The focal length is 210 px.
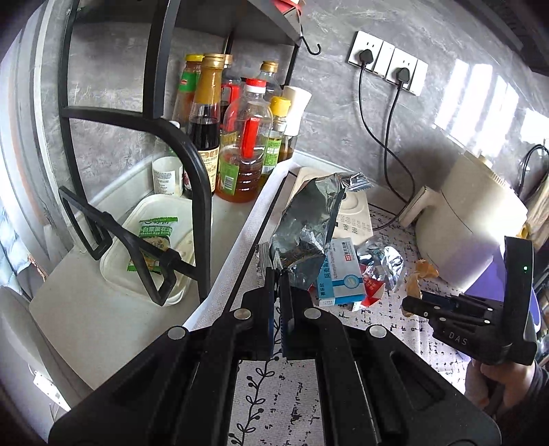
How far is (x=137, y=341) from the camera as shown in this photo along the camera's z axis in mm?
168

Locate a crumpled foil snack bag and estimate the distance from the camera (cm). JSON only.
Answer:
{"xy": [309, 223], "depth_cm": 12.6}

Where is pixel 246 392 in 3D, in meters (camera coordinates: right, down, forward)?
(-0.028, 0.178, 0.162)

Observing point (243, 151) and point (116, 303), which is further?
point (243, 151)

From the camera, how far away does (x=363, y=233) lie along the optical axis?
0.36m

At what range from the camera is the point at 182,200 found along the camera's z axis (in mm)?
328

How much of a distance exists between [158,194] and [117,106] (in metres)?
0.17

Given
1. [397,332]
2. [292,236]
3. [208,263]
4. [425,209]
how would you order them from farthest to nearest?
[425,209], [397,332], [208,263], [292,236]

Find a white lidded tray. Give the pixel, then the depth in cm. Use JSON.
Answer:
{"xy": [127, 233], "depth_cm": 11.5}

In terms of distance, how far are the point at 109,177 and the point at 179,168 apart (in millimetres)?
123

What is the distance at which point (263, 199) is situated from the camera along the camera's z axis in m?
0.38

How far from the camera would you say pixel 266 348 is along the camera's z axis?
0.216ft

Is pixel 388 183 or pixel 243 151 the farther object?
pixel 388 183

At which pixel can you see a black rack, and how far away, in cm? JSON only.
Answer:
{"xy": [192, 165], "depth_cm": 10.9}

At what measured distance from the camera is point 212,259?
28.2 centimetres

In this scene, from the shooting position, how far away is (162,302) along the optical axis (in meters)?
0.18

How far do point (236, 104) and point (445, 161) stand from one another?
51.6cm

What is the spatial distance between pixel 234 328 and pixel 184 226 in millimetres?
253

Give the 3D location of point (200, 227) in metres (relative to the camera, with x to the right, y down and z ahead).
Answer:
(-0.049, 0.005, 0.136)

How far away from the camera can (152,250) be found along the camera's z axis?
0.19 m
